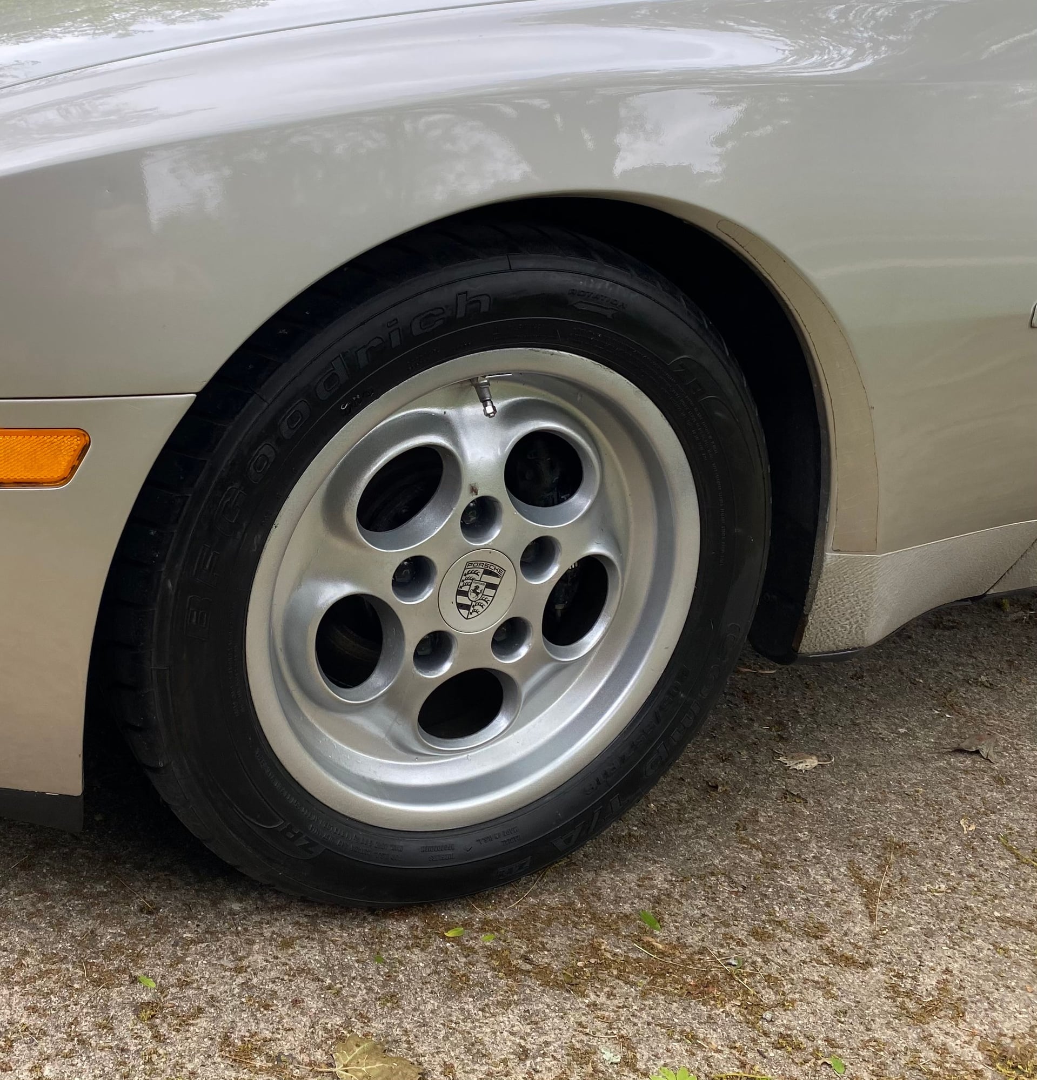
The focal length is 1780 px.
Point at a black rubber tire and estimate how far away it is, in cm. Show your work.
Pixel: (267, 456)
Opposite edges: (180, 817), (650, 272)
Size in the image = sqrt((650 - 180)**2 + (817 - 272)**2) = 720 px
Physical size ~ 57.8 cm
Depth = focal length * physical size / size in the image = 1780 * 57.8 / 720 = 142.9 cm
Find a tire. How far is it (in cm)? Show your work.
Pixel: (240, 591)
Opposite edges: (196, 834), (683, 299)
Size in the image = sqrt((683 - 196)**2 + (834 - 299)**2) = 723 px
Physical size ~ 61.0 cm
Depth = focal length * physical size / size in the image = 1780 * 61.0 / 723 = 150.2 cm
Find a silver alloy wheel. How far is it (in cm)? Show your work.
Pixel: (457, 582)
Opposite edges: (318, 796), (635, 387)
Size in the image = sqrt((635 - 318)**2 + (796 - 387)**2) = 517 px
Physical size ~ 45.1 cm
Depth = focal length * physical size / size in the image = 1780 * 45.1 / 517 = 155.3 cm
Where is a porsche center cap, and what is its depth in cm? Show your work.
Pixel: (477, 591)
Opposite edges: (452, 628), (502, 553)
Size in the image = sqrt((502 - 452)**2 + (628 - 553)**2) = 90 px
Physical size ~ 7.9 cm
Depth = focal length * physical size / size in the image = 1780 * 7.9 / 90 = 156.2 cm
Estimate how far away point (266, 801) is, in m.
1.477
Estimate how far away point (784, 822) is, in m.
1.785
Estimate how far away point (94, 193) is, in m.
1.250
